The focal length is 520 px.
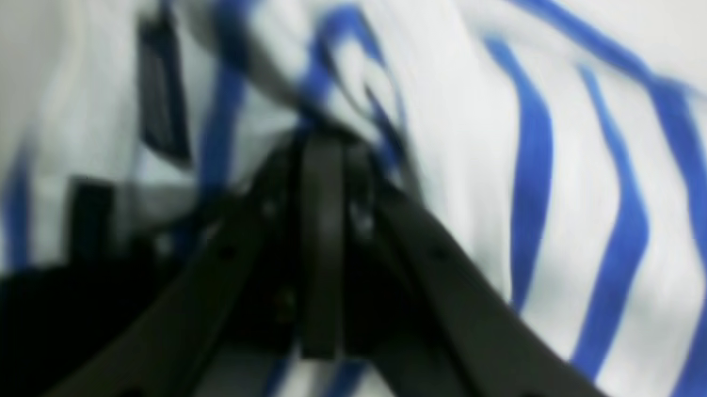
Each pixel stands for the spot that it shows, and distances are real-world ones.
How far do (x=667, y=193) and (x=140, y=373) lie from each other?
0.146 meters

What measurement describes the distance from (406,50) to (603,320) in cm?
9.4

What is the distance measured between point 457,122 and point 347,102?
2.8 cm

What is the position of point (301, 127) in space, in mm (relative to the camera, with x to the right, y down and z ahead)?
(-13, -17, 125)

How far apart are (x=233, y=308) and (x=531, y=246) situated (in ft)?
0.310

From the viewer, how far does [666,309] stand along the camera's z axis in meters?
0.149

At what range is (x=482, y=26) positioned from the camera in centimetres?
14.9

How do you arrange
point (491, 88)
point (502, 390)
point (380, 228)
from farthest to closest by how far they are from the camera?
point (491, 88), point (380, 228), point (502, 390)

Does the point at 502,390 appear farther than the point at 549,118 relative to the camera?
No

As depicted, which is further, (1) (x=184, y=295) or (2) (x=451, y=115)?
(2) (x=451, y=115)

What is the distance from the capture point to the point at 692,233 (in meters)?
0.150

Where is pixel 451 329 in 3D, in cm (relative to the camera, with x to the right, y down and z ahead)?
(1.3, 1.7, 6.8)

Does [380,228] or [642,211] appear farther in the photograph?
[642,211]

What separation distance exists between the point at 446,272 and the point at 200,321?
37 millimetres

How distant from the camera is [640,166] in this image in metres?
0.148

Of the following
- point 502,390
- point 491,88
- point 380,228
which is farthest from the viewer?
point 491,88

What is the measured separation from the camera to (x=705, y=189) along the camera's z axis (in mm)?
151

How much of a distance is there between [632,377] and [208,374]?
0.135 m

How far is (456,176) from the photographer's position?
0.128 m

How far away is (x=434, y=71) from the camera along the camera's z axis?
0.417ft

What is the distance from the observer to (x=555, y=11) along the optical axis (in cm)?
15.2

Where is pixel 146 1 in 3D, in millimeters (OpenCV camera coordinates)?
(-49, -47, 121)

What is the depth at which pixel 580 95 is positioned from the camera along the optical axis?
0.148 metres
